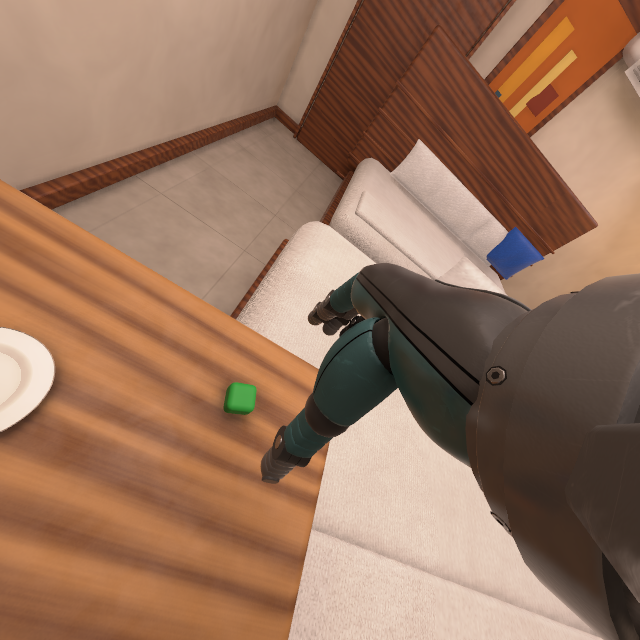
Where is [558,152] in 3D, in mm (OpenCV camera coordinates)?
(2457, -1726, 2546)

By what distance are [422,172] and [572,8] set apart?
1.475 meters

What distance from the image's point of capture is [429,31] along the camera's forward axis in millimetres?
2097

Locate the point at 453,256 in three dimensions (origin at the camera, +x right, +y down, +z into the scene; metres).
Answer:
(1.242, -0.591, 2.299)

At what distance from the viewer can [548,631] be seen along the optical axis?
0.737 metres

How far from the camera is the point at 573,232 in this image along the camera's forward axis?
2.620 m

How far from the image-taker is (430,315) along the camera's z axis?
0.071m

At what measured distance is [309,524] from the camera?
1.131 ft

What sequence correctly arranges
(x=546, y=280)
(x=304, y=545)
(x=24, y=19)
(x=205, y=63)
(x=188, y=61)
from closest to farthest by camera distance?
(x=304, y=545)
(x=24, y=19)
(x=188, y=61)
(x=205, y=63)
(x=546, y=280)

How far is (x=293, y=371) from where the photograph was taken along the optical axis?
44.7cm

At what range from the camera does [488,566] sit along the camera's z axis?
0.780 m

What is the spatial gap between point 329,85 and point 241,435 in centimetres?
331.6

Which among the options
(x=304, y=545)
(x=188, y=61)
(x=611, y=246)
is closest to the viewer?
(x=304, y=545)

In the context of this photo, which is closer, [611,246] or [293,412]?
[293,412]

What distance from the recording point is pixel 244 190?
1.896 m

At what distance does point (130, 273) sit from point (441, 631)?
0.987m

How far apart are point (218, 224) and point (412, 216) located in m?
1.621

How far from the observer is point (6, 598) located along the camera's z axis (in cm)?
19.8

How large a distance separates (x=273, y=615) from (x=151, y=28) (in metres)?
1.876

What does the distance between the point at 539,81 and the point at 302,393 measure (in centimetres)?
340.3

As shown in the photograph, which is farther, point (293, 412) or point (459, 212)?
point (459, 212)

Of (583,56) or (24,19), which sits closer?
(24,19)

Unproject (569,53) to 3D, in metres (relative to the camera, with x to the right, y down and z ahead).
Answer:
(2.031, -2.169, 2.011)
